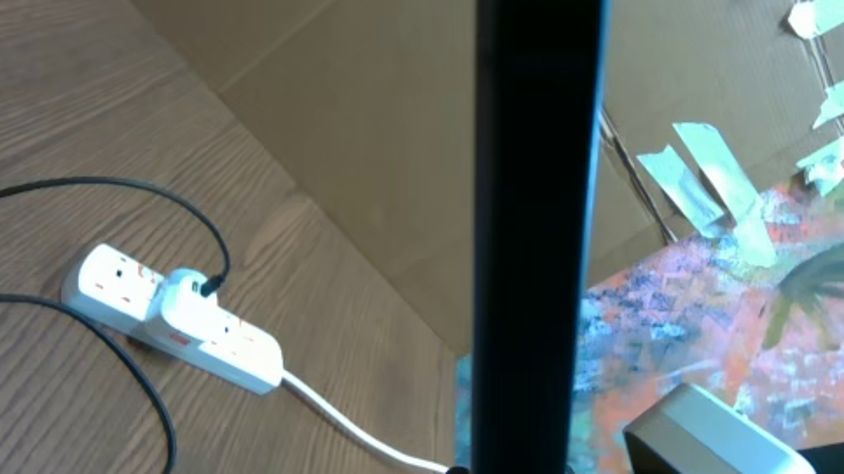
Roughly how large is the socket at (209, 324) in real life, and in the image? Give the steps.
True span ≈ 20.6 cm
Edges: (77, 265), (283, 357)
Span in pixels = √((283 - 77)² + (357 - 265)²) = 226 px
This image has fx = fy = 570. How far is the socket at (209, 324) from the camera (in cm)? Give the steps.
Distance = focal length × true span / span in pixels = 570 × 20.6 / 226 = 52.0 cm
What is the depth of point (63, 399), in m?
0.408
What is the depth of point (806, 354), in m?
1.161
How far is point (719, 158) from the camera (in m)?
0.907
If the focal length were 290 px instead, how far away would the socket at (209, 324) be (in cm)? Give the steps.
Distance = focal length × true span / span in pixels = 290 × 20.6 / 226 = 26.4 cm
